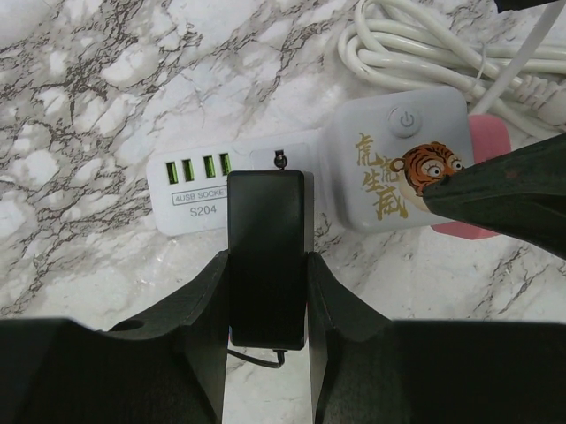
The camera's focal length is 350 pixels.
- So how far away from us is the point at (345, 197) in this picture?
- 14.4 cm.
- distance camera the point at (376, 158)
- 14.0 cm.
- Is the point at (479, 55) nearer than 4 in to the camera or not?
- No.
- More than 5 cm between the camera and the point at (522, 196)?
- Yes.
